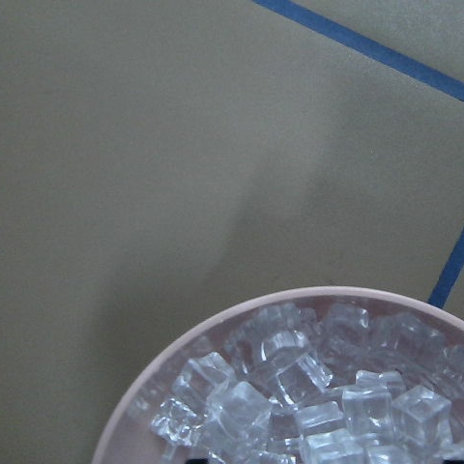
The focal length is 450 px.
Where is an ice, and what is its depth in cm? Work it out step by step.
Location: (324, 418)
Edge pixels: (297, 424), (342, 413)
Size in the image = √((342 − 297)² + (424 − 413)²) = 46 px
True size ≈ 2.2 cm
Depth = focal length × true size / size in the image = 450 × 2.2 / 46 = 21.5 cm
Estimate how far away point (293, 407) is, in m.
0.221
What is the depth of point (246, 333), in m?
0.216
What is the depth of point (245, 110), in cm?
27.5
